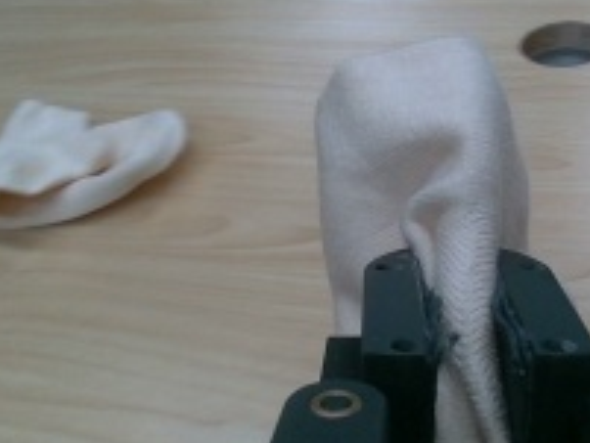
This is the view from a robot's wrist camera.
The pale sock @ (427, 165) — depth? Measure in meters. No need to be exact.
0.11m

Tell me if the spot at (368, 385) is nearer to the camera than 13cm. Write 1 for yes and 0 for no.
1

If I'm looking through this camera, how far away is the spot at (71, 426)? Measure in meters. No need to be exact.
0.24m

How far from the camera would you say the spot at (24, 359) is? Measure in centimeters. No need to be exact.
27cm

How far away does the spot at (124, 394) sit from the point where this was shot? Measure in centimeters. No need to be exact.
25cm

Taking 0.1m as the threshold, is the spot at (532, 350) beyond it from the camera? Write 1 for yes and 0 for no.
0

